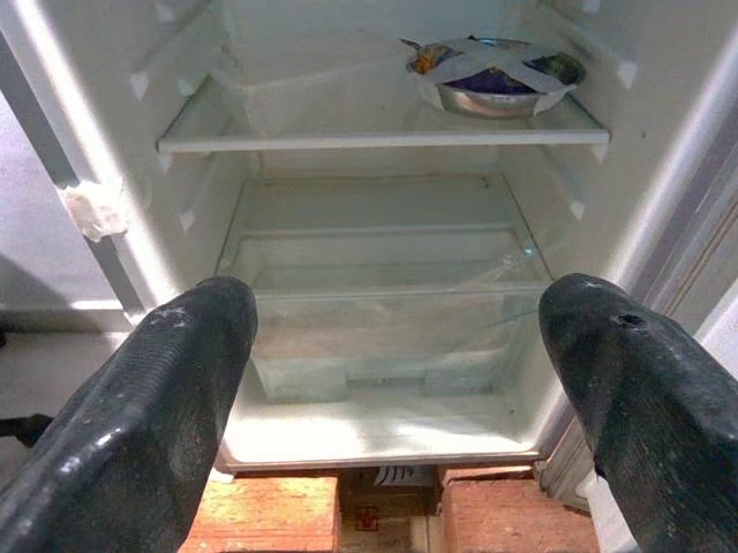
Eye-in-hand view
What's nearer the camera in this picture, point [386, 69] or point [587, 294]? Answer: point [587, 294]
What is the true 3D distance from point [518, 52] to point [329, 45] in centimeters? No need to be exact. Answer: approx. 18 centimetres
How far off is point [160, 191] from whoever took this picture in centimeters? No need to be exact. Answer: approx. 40 centimetres
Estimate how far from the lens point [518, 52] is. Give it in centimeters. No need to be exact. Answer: approx. 44 centimetres
